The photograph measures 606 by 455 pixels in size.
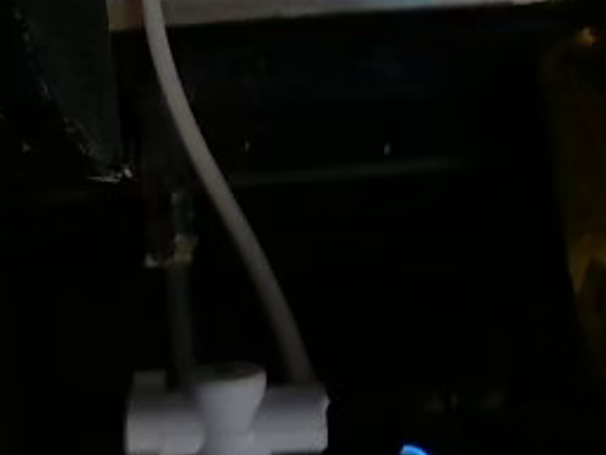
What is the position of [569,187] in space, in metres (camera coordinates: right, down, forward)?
(0.160, -0.024, 0.567)

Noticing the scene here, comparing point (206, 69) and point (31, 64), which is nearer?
point (31, 64)

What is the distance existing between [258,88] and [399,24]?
99mm

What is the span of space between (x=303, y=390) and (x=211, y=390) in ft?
0.14

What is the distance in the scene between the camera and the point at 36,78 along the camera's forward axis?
0.273 feet

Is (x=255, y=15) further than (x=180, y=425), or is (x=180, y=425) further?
(x=255, y=15)

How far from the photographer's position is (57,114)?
0.09 meters

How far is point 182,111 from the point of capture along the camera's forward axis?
51.8cm

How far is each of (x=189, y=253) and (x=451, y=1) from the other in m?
0.21

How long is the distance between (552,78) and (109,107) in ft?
1.68

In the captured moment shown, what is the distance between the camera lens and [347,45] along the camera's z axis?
57.2 cm

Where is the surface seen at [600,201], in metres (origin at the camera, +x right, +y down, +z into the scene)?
(0.180, -0.015, 0.572)

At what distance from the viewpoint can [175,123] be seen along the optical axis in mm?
521

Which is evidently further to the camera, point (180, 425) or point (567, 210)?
point (567, 210)

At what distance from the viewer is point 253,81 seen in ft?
1.94

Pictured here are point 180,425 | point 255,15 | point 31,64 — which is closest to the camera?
point 31,64

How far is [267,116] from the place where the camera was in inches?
24.40

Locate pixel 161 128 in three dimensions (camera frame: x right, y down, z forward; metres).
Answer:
(-0.080, -0.055, 0.528)

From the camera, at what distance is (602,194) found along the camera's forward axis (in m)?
0.57

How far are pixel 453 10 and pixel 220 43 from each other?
0.14 m

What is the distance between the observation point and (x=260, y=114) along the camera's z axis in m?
0.62

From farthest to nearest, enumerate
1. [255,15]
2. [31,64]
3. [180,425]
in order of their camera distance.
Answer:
1. [255,15]
2. [180,425]
3. [31,64]

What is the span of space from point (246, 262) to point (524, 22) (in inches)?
8.99
